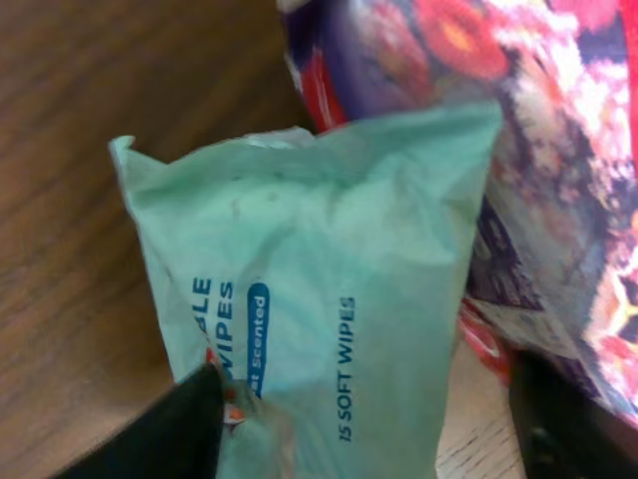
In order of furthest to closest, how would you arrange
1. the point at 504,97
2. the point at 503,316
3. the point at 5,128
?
1. the point at 5,128
2. the point at 503,316
3. the point at 504,97

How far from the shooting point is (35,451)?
0.111 metres

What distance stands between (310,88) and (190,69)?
0.033 metres

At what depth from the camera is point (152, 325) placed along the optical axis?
112 mm

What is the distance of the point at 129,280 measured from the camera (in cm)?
11.1

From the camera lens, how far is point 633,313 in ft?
0.210

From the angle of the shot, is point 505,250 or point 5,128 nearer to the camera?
point 505,250

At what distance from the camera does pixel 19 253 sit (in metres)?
0.107

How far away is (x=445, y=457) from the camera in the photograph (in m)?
0.123

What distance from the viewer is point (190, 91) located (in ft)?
0.357

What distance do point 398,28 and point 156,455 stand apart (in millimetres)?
74

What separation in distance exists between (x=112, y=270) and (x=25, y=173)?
29 millimetres

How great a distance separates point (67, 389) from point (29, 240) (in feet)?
0.122

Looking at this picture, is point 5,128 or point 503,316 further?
point 5,128

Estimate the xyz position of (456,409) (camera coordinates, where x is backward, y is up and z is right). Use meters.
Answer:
(-0.123, -0.049, 0.040)

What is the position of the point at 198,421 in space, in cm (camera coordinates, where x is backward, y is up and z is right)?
(-8.2, -3.4, -2.2)

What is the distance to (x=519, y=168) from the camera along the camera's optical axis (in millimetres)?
61

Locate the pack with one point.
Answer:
[319,266]
